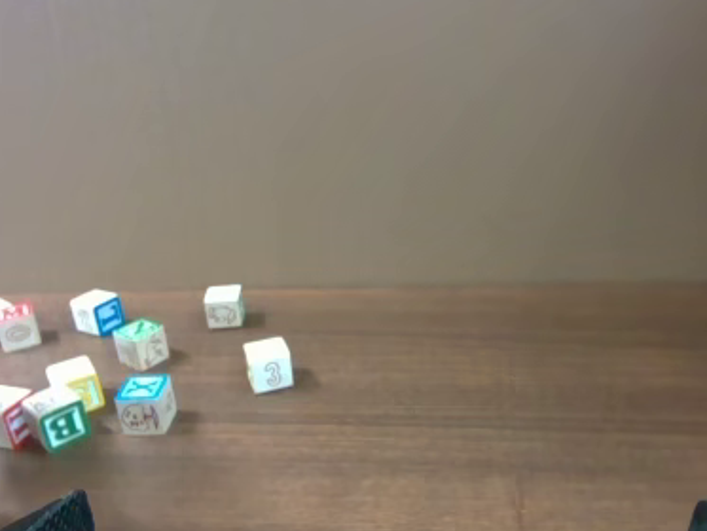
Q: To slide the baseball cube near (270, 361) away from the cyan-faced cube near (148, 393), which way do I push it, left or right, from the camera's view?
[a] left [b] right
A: [b] right
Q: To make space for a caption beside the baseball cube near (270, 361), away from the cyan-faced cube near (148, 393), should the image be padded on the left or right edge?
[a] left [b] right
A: [b] right
